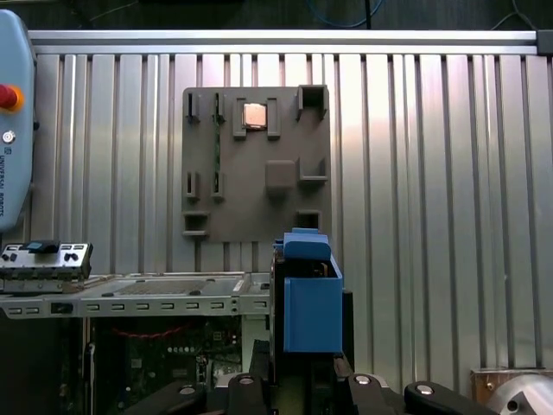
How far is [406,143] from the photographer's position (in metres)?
0.490

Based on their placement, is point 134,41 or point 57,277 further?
point 134,41

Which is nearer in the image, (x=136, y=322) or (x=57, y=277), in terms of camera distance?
(x=136, y=322)

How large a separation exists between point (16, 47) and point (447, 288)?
2.184ft

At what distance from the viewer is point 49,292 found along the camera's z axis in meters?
0.345

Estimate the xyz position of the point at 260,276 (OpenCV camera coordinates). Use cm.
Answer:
(-2.2, 8.8, 46.5)

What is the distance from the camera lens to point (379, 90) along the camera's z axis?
19.44 inches

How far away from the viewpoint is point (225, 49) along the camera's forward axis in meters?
0.491

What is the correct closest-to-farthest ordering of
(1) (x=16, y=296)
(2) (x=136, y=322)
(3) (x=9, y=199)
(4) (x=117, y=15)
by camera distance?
(2) (x=136, y=322), (1) (x=16, y=296), (3) (x=9, y=199), (4) (x=117, y=15)

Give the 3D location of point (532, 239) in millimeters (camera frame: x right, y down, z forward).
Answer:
(366, 40, 483)

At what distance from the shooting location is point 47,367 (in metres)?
0.425

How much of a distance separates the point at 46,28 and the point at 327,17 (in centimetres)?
110.8

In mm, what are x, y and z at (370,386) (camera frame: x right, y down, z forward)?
(29, 53, 104)

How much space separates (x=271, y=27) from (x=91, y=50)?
1014 millimetres

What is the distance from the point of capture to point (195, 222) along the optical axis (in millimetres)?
452

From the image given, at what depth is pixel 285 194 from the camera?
1.553 feet

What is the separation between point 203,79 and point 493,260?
1.601ft

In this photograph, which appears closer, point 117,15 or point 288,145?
point 288,145

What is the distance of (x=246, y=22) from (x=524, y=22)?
112.8 centimetres

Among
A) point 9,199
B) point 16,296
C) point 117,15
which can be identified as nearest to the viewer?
point 16,296

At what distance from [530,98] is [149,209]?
0.575m

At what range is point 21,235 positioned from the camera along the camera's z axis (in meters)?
0.466

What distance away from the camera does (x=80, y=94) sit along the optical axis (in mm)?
484
